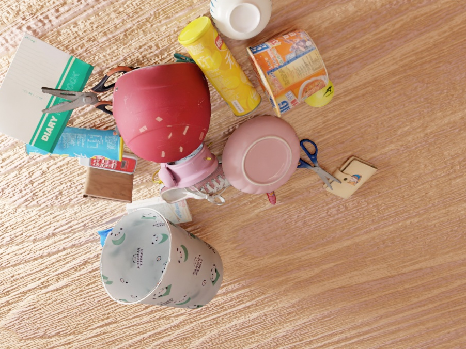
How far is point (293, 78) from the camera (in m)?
0.866
